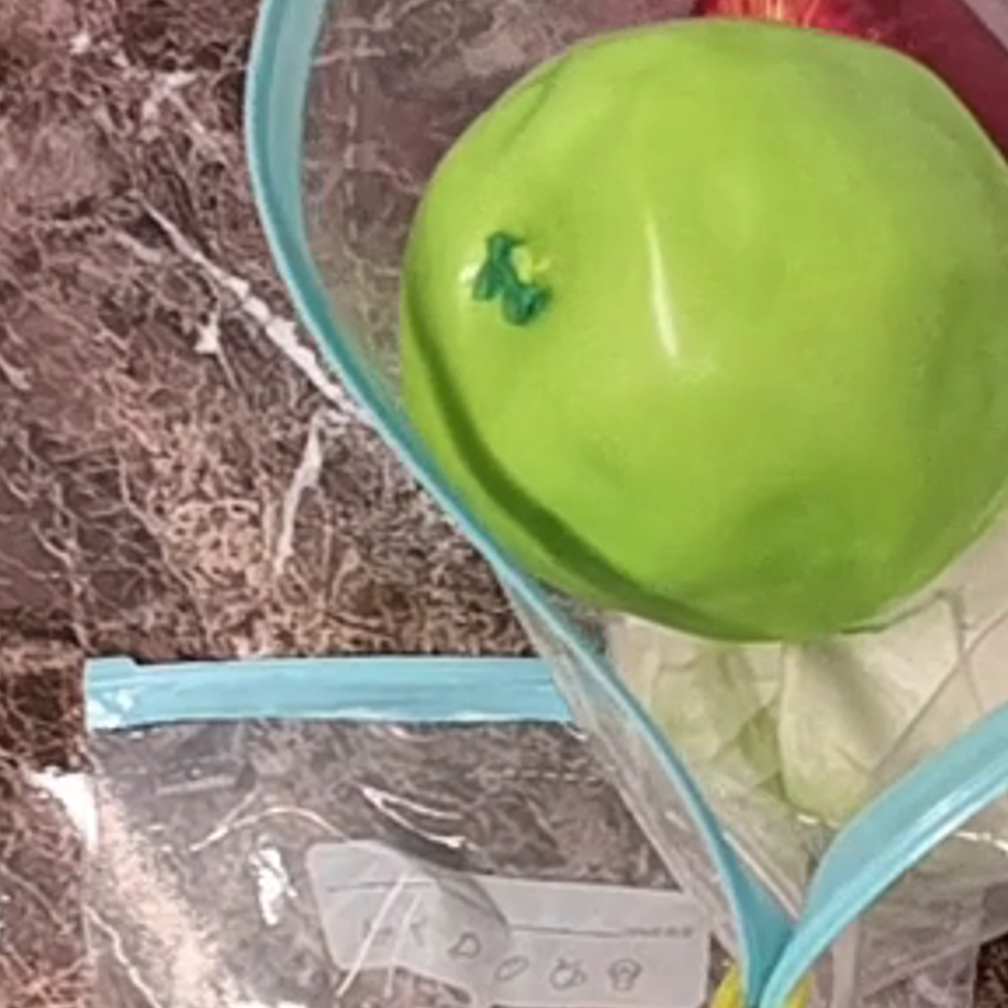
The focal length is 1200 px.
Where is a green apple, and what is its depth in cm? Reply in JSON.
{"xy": [736, 278], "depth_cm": 11.2}
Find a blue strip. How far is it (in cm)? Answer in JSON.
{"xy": [229, 691], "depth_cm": 25.5}
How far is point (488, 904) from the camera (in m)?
0.24
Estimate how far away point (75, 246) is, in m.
0.30
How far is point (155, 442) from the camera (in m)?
0.28
